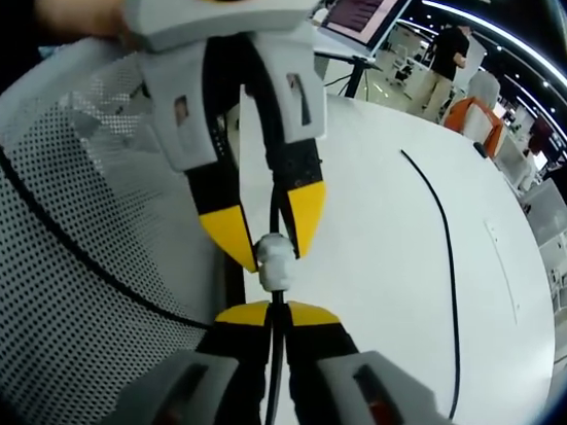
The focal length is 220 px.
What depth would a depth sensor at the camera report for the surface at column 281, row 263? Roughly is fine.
11 centimeters
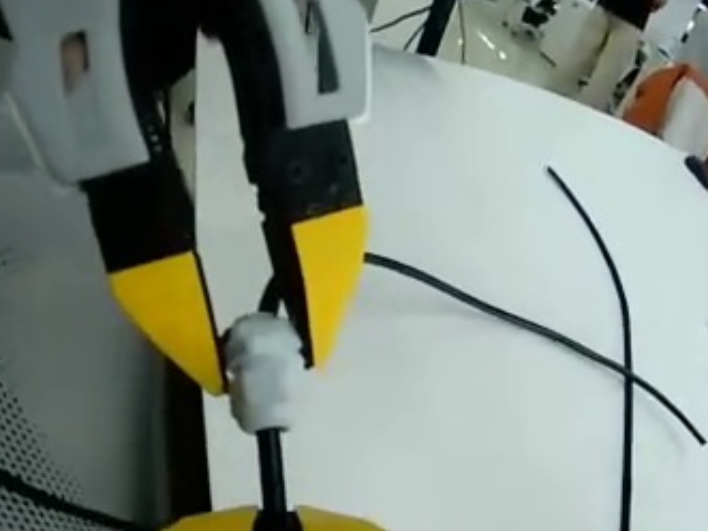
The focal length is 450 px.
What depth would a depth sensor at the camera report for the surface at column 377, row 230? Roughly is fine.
33 centimeters
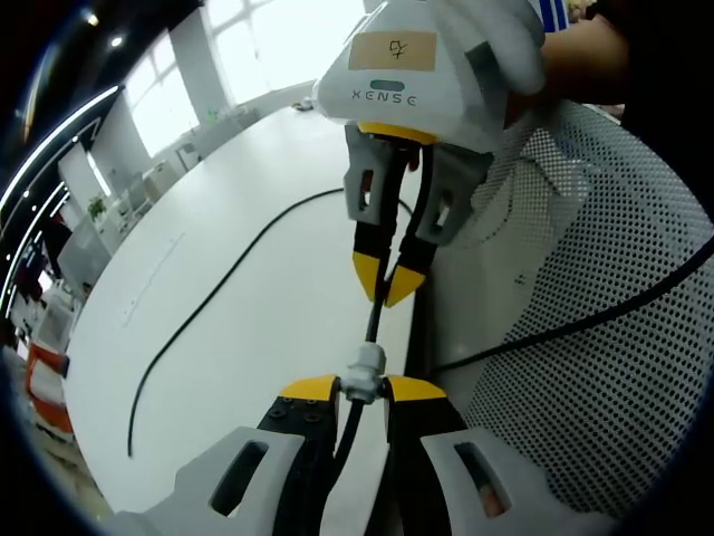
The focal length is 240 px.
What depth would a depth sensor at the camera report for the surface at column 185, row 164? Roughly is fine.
228 centimeters
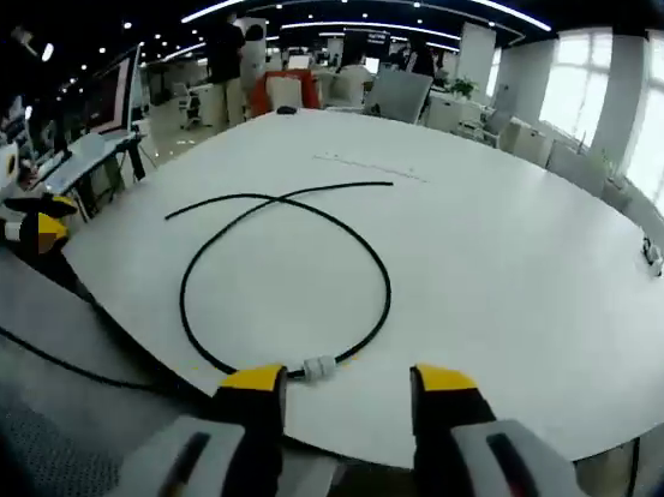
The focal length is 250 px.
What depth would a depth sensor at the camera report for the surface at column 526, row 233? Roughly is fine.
41 centimeters
